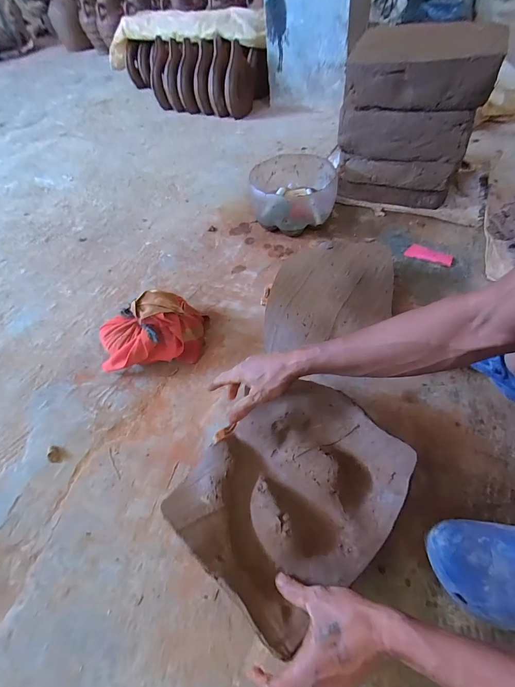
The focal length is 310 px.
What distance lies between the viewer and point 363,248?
0.703m

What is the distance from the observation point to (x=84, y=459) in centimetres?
56.0

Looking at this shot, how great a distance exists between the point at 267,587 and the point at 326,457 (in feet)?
0.575

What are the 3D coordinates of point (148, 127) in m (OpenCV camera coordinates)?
(-0.482, -0.951, 1.420)

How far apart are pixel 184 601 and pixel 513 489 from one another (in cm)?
50.8

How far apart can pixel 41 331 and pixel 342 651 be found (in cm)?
80.7

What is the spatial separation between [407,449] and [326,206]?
0.629 metres

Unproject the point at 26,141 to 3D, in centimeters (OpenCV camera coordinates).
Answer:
(-103.7, -90.3, 145.0)

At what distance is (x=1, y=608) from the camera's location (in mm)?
446

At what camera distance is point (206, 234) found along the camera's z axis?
0.909 m

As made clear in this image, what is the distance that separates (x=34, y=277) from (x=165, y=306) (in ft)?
1.676

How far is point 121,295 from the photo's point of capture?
0.804 meters

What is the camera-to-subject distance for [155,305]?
603 millimetres

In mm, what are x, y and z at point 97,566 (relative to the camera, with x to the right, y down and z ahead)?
(-235, 328, 462)

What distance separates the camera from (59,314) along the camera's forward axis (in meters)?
0.771

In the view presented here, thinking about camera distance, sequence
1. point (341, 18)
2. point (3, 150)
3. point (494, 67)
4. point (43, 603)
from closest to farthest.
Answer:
point (43, 603)
point (494, 67)
point (341, 18)
point (3, 150)

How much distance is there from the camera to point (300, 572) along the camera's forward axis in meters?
0.400

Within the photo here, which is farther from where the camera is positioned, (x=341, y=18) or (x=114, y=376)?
(x=341, y=18)

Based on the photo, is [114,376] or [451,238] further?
[451,238]

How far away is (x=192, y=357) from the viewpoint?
2.127 ft

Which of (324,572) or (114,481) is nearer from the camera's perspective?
(324,572)

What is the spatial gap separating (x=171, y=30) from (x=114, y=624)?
2.121 meters

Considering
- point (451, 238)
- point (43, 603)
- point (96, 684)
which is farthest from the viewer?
point (451, 238)
